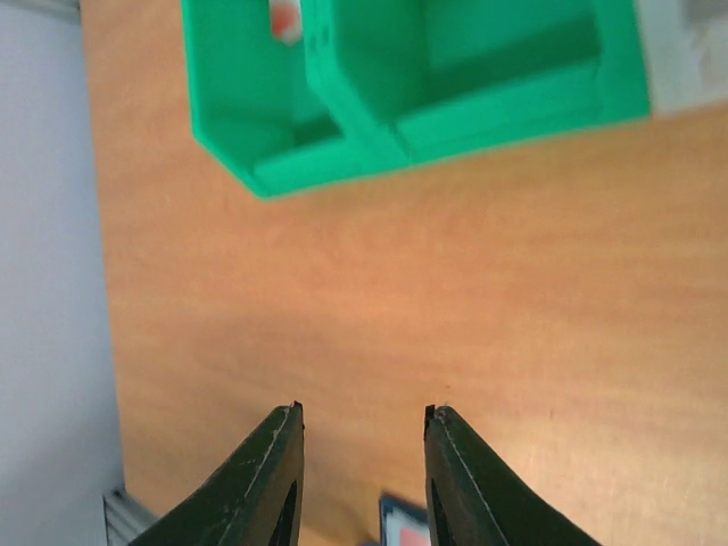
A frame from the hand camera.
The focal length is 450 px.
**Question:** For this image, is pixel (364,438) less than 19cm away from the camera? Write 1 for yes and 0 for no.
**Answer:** 0

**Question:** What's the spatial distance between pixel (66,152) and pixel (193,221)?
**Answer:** 33.4cm.

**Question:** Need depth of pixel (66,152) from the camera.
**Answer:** 62.5cm.

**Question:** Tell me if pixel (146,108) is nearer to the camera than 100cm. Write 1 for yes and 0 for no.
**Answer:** 1

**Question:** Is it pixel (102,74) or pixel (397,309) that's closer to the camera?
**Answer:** Pixel (397,309).

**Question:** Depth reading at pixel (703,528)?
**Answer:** 18.9cm.

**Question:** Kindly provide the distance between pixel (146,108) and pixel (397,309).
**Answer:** 38.3cm.

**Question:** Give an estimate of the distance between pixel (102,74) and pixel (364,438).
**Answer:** 53.9cm.

